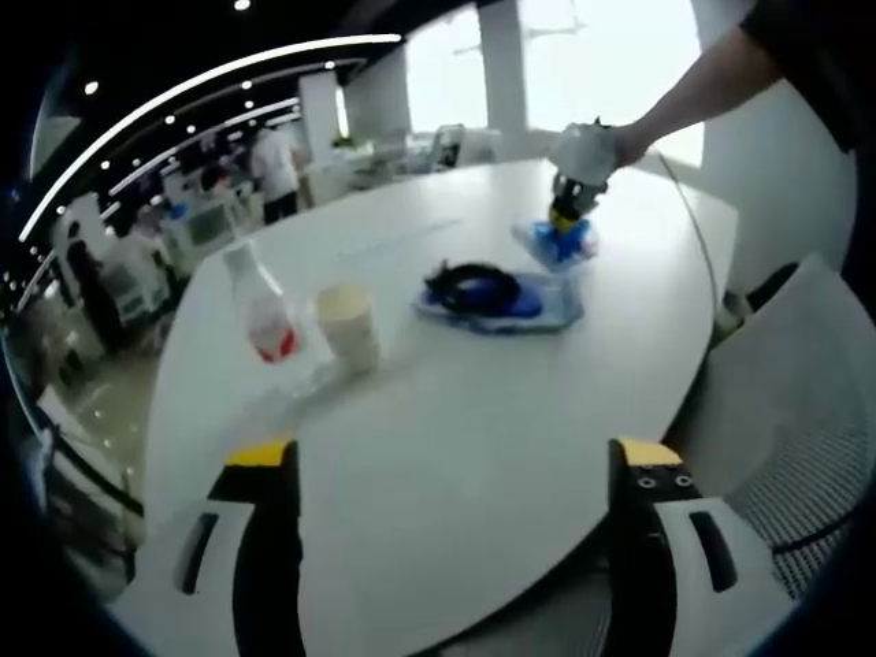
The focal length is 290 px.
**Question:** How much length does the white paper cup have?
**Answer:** Around 3.6 in long.

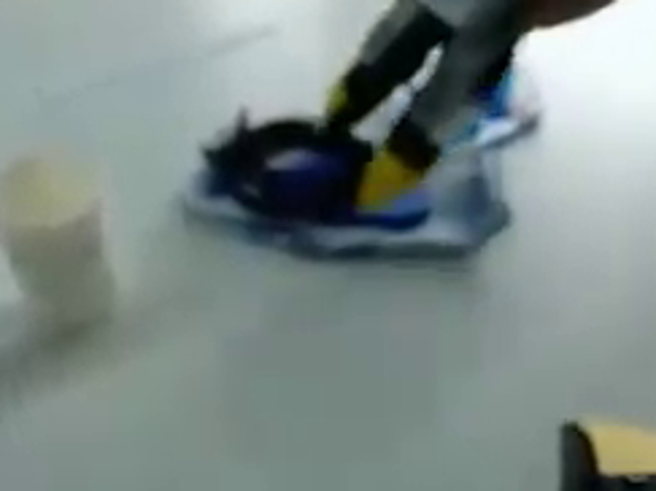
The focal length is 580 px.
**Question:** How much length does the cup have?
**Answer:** Around 3.9 in long.

